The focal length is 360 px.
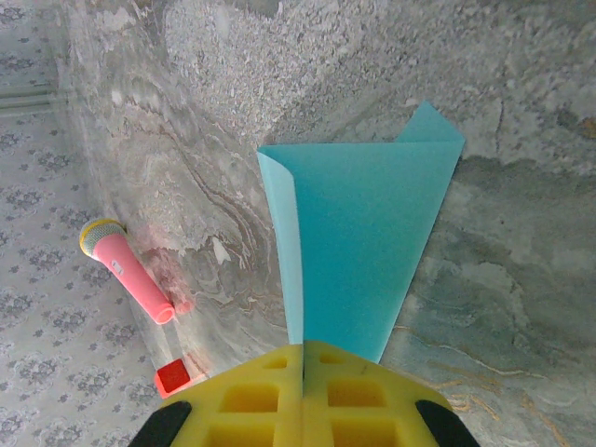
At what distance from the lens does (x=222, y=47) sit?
15.1cm

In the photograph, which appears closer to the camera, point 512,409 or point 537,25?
point 537,25

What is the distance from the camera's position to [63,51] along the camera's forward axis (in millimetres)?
422

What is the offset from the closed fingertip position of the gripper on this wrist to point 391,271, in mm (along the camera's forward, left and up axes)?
(17, -27, 21)

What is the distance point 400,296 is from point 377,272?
0.037ft

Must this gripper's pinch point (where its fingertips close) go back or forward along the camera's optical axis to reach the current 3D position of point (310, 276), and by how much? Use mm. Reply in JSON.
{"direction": "forward", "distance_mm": 28}

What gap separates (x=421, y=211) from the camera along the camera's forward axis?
3.82 inches

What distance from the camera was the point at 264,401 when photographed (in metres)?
0.072

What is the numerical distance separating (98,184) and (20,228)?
224mm

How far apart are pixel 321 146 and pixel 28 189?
2.359ft

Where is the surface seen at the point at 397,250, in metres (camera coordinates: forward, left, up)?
(0.106, -0.028, -0.008)

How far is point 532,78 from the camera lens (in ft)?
0.227

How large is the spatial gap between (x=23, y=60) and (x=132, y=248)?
16.15 inches

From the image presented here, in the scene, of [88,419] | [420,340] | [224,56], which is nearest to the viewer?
[420,340]

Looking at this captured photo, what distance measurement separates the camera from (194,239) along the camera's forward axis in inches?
10.13

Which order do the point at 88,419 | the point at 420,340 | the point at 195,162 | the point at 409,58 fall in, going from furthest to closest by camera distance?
1. the point at 88,419
2. the point at 195,162
3. the point at 420,340
4. the point at 409,58

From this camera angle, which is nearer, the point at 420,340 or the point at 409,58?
the point at 409,58

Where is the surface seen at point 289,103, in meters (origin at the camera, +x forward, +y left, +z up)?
(0.129, 0.004, 0.043)

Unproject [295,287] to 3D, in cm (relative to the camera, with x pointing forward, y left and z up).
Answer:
(16.1, 0.2, -2.8)

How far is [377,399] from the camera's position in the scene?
0.070 m

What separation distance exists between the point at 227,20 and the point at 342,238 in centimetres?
9.9

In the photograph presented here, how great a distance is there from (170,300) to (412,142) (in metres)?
0.343

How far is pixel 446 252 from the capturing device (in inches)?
3.81

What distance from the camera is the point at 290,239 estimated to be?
0.500 feet

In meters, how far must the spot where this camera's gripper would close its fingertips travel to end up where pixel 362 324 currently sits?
0.036

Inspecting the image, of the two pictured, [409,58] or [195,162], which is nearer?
[409,58]

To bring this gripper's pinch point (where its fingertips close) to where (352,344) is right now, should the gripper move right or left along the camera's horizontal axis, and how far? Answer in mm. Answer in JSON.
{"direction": "right", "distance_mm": 18}
